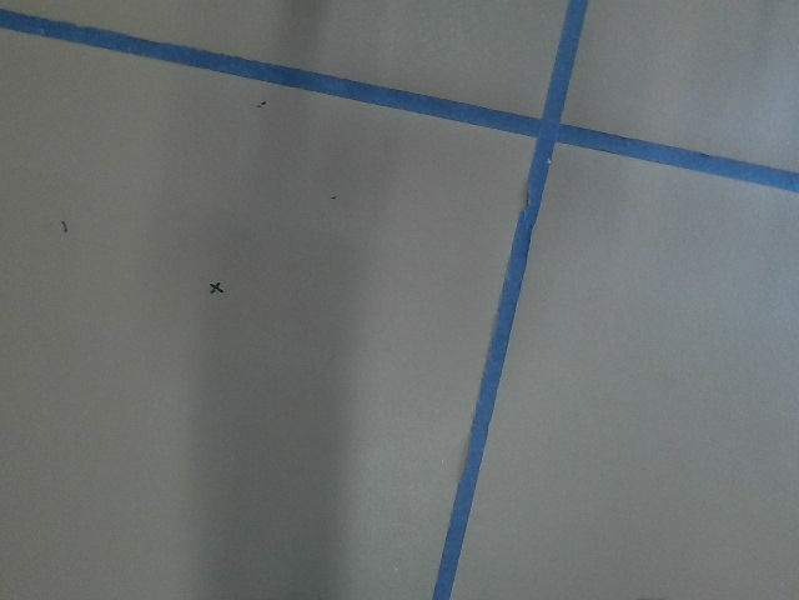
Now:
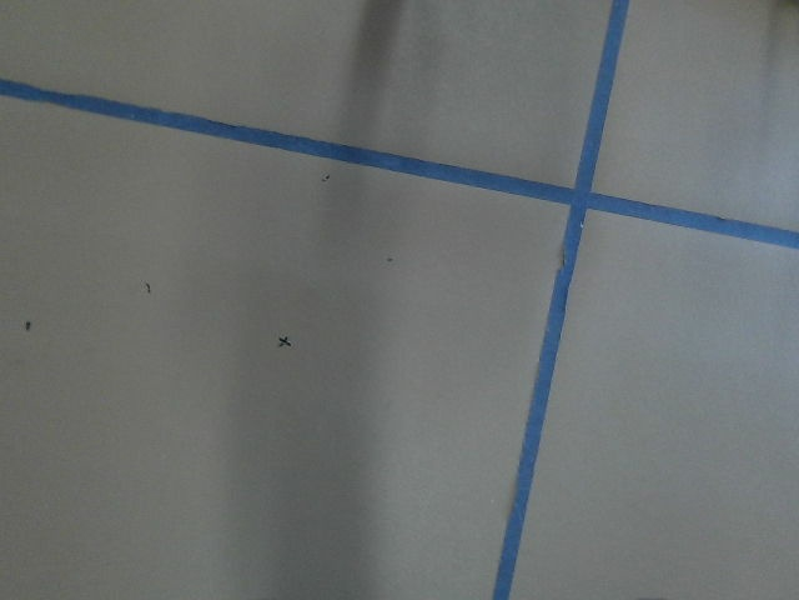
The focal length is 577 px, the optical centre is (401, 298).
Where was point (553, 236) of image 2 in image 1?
[517, 174]
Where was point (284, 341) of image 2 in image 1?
[215, 288]
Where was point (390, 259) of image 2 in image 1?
[334, 197]
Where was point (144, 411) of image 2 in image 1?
[66, 362]
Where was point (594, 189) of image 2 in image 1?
[564, 120]
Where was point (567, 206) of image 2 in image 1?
[533, 139]
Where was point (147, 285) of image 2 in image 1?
[66, 224]
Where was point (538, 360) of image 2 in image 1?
[497, 312]
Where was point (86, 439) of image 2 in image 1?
[5, 391]
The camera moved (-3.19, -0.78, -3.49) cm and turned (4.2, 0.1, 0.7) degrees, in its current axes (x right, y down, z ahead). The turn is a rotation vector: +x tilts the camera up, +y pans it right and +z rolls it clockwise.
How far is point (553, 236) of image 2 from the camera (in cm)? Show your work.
Match in image 1: (517, 174)
Lens distortion: small
With the camera's turn undone = (517, 174) rotated by (-4.2, -0.1, -0.7) degrees = (513, 216)
Parallax in x = 513 − 553 = -40 px
Pixels from centre = 513 − 401 = 112 px
Depth = (focal length × move right − pixels from centre × move ahead) / parallax = (577 × (-3.19) − 112 × (-3.49)) / (-40) = (-1840.63 − (-390.88)) / (-40) = -1449.75 / (-40) = 36.2 cm
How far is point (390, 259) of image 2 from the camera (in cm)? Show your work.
Match in image 1: (334, 197)
Lens distortion: small
With the camera's turn undone = (334, 197) rotated by (-4.2, -0.1, -0.7) degrees = (333, 241)
Parallax in x = 333 − 390 = -57 px
Pixels from centre = 333 − 401 = -68 px
Depth = (focal length × move right − pixels from centre × move ahead) / parallax = (577 × (-3.19) − (-68) × (-3.49)) / (-57) = (-1840.63 − 237.32) / (-57) = -2077.95 / (-57) = 36.5 cm
